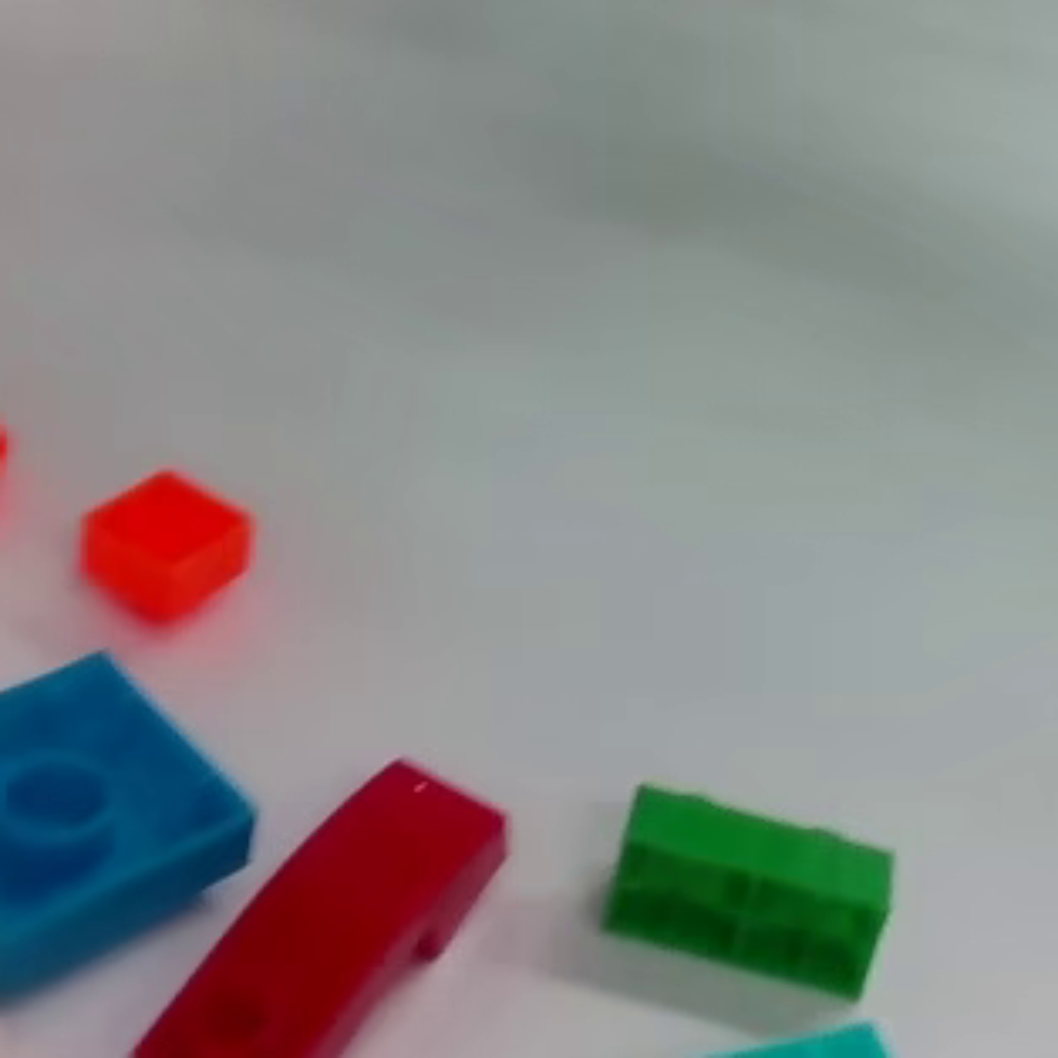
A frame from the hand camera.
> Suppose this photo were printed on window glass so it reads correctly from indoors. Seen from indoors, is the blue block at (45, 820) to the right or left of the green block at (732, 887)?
Left
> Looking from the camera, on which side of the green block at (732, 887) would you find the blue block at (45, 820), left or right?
Left
